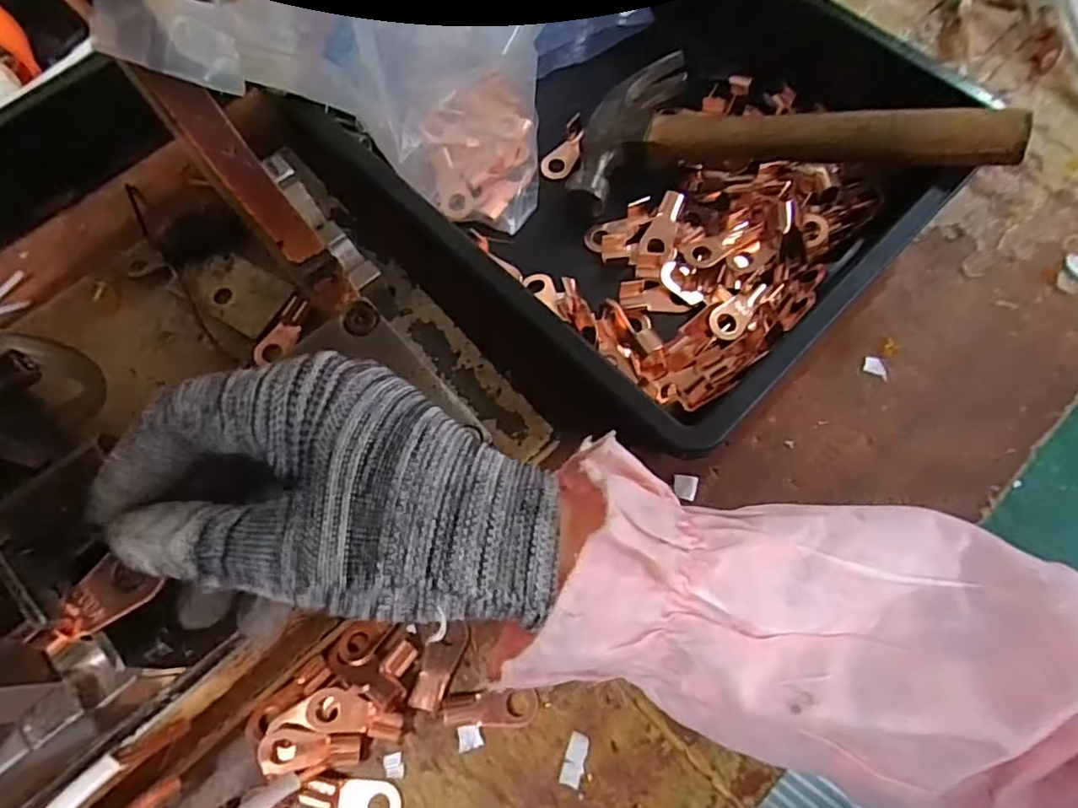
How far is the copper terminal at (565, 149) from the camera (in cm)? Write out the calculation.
Edges: (582, 117), (542, 176)
Real size across the line of sight: about 4.4 cm
Size in the image = sqrt((582 - 542)^2 + (176 - 117)^2) = 71 px
Focal length: about 640 px
Distance from the camera = focal length * real size / size in the image = 640 * 4.4 / 71 = 39.7 cm
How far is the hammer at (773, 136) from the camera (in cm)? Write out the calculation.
Edges: (581, 158), (1033, 116)
Real size across the line of sight: about 23.9 cm
Size in the image = sqrt((1033 - 581)^2 + (158 - 116)^2) = 454 px
Distance from the camera = focal length * real size / size in the image = 640 * 23.9 / 454 = 33.7 cm
